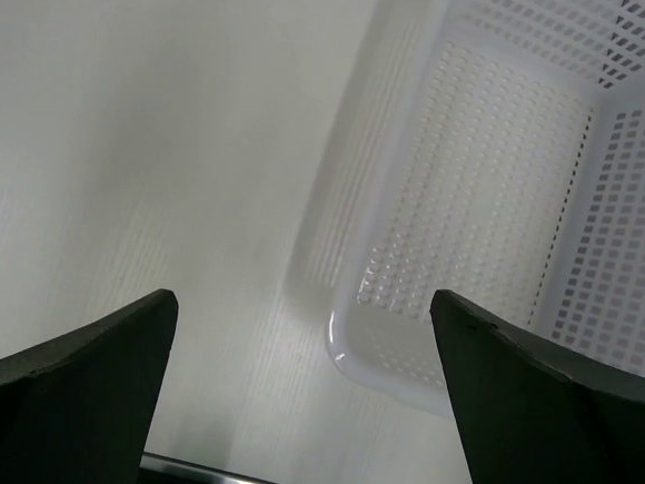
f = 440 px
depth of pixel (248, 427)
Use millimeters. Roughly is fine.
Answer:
Approximately 374 mm.
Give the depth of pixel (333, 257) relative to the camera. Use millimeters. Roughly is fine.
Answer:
The camera is 386 mm from pixel (333, 257).
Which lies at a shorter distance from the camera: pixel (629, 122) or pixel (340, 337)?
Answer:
Pixel (340, 337) is closest.
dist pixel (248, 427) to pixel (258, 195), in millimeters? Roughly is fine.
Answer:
My estimate is 200 mm.
